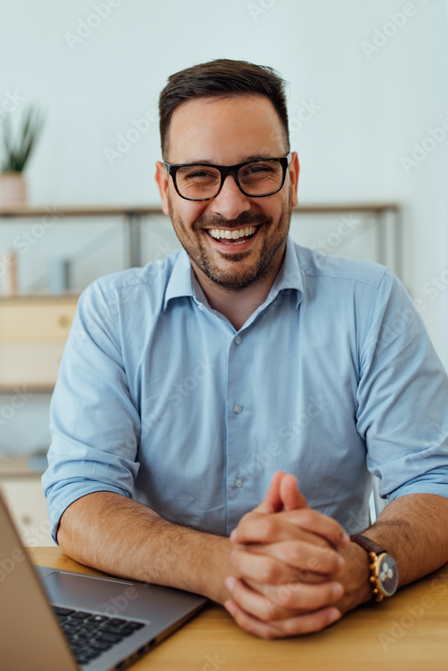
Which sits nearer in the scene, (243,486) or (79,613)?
(79,613)

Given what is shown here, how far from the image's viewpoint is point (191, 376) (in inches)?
53.7

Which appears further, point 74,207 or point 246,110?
point 74,207

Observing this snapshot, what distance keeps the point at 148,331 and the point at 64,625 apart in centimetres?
64

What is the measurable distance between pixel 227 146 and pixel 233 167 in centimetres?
4

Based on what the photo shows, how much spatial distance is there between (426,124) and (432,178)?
22cm

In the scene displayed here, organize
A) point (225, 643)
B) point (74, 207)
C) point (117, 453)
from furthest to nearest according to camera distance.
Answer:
point (74, 207)
point (117, 453)
point (225, 643)

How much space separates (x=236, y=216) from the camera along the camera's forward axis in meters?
1.37

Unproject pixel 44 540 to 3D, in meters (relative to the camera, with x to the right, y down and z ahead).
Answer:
(-0.74, 0.85, 3.03)

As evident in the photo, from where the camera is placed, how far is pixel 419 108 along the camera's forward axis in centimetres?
296

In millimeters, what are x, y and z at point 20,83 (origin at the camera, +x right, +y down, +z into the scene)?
(-911, -1131, 3184)

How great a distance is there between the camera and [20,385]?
2939 mm

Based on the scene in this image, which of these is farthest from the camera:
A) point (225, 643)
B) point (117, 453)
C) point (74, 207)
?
point (74, 207)

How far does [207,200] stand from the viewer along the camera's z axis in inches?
54.3

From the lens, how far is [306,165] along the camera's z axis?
10.7ft

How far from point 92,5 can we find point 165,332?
7.75 feet

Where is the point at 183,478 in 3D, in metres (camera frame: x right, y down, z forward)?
(-0.08, 0.26, 1.34)

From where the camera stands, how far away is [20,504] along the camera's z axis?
2975mm

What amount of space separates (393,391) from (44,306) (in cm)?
195

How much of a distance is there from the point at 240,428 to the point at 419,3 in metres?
2.34

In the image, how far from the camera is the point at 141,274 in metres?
1.48

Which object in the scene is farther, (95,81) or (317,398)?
(95,81)

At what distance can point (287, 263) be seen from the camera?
1.44 meters
